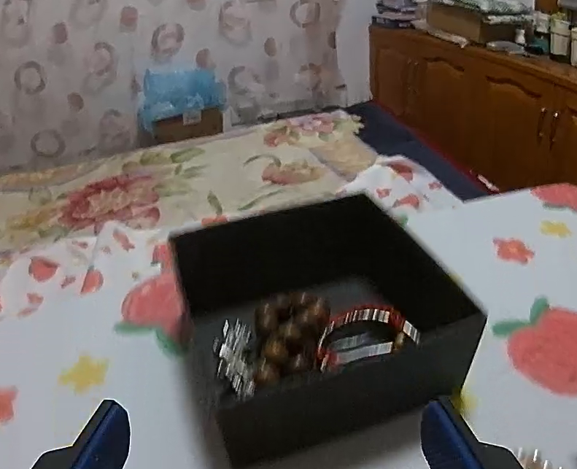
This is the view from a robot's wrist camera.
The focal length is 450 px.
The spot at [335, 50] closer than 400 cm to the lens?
Yes.
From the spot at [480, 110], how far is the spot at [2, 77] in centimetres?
That's roughly 196 cm.
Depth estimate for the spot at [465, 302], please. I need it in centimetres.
Its depth is about 20 cm.
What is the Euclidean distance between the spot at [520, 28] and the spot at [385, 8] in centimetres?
Estimated: 74 cm.
